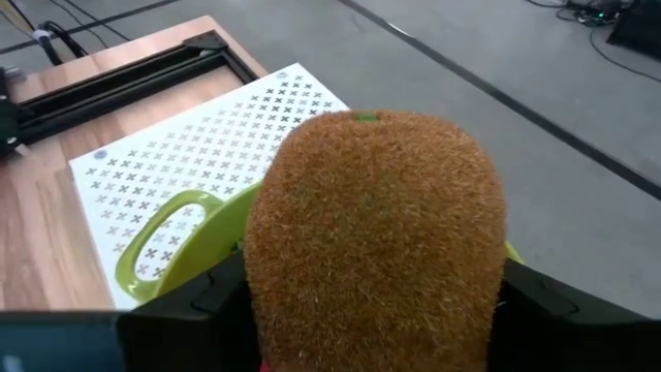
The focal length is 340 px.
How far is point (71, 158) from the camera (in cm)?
45.1
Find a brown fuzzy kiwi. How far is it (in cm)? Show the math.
Position in the image: (377, 233)
Opposite edges: (244, 241), (504, 241)
Span in pixels = 504 - 244 = 260 px
Real span: about 5.2 cm
Distance from the camera = focal length * real span / span in pixels = 340 * 5.2 / 260 = 6.8 cm
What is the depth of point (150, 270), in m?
0.211
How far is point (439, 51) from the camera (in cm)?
201.6
